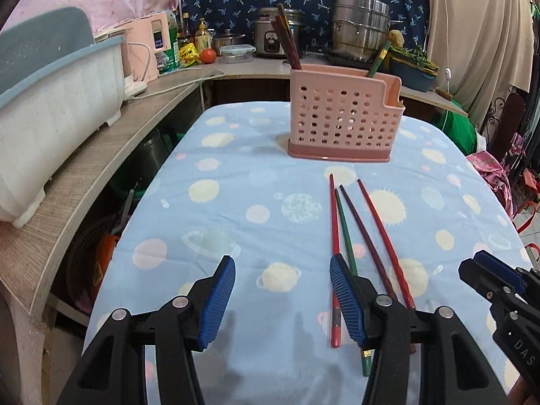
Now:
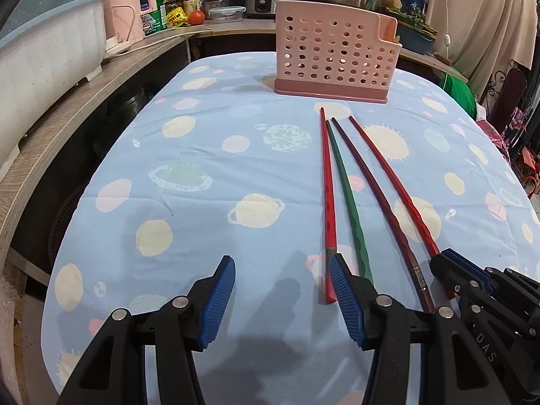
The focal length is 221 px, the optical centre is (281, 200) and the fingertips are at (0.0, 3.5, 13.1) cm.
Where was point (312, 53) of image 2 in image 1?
[323, 121]
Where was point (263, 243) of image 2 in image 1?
[284, 304]
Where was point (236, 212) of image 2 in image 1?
[263, 278]
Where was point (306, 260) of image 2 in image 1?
[317, 316]
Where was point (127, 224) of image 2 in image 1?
[167, 284]
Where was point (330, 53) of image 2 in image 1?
[339, 121]
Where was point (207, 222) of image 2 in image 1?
[239, 286]
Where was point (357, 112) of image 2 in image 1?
[362, 175]
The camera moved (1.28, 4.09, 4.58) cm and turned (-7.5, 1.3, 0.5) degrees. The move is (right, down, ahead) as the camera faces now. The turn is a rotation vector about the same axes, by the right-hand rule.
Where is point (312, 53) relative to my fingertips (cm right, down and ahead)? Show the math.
Same point in image 1: (323, 121)
Lens distortion: too large to triangulate
Depth ≈ 24.9 cm
Right of the camera ≈ 4.2 cm
Down from the camera ≈ -20.0 cm
Offset = (right, down, depth) - fingertips = (4.2, -20.0, 24.9) - (0.0, 3.5, 13.1) = (4.2, -23.5, 11.8) cm
Is that point where the fingertips would close? no
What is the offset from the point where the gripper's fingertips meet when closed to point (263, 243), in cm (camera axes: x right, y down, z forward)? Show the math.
Same point in image 1: (284, 304)
Lens distortion: too large to triangulate
Depth ≈ 15.9 cm
Right of the camera = (x - centre x) * depth / focal length = (263 - 281) * 15.9 / 221 = -1.3 cm
Down from the camera = (y - centre y) * depth / focal length = (243 - 200) * 15.9 / 221 = 3.1 cm
Offset = (right, down, depth) - fingertips = (-1.3, 3.1, 15.9) - (0.0, 3.5, 13.1) = (-1.3, -0.4, 2.8) cm
Is that point where the fingertips would close? no
